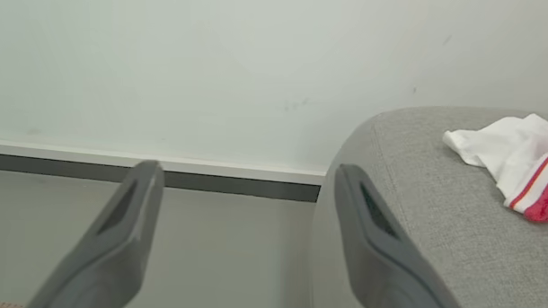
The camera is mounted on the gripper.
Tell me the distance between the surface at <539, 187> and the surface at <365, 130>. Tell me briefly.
Looks like 20.6 centimetres.

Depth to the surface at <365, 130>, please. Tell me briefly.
Maybe 50.6 centimetres.

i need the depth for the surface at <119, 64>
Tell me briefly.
74.0 centimetres from the camera.

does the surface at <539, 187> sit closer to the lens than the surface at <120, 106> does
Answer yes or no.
yes

